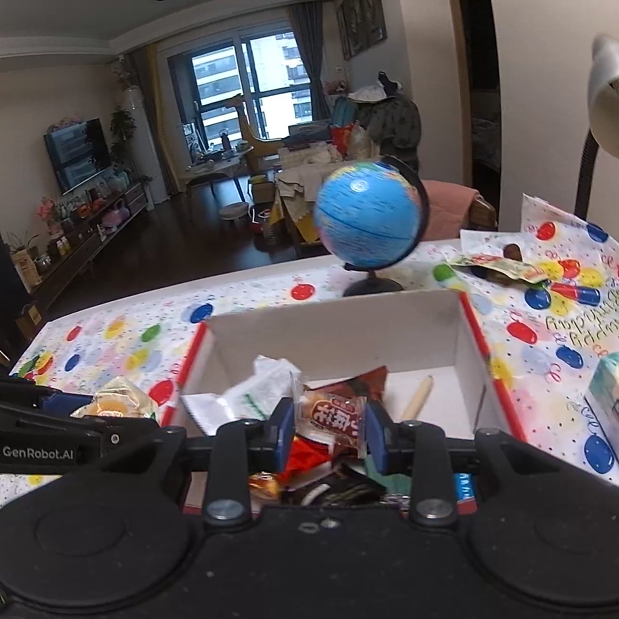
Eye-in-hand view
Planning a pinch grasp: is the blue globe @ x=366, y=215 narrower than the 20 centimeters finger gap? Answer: Yes
